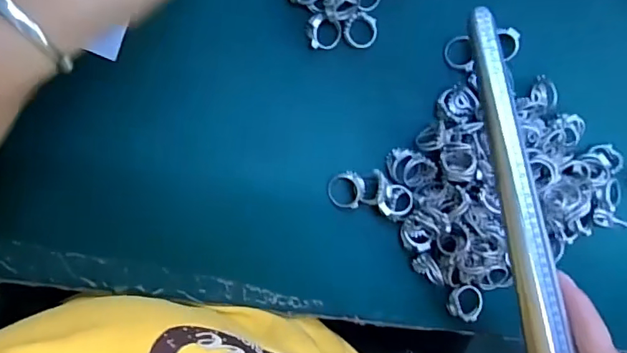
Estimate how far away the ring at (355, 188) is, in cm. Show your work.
Opposite edges: (326, 190), (365, 190)
Physical size ≈ 2.4 cm
Size in the image = 365 − 326 = 39 px
Focal length ≈ 490 px
Distance from the camera = focal length × physical size ÷ size in the image = 490 × 2.4 ÷ 39 = 30.2 cm
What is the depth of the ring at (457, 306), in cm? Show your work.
Opposite edges: (466, 284), (466, 322)
Physical size ≈ 2.5 cm
Size in the image = 322 − 284 = 38 px
Distance from the camera = focal length × physical size ÷ size in the image = 490 × 2.5 ÷ 38 = 32.2 cm
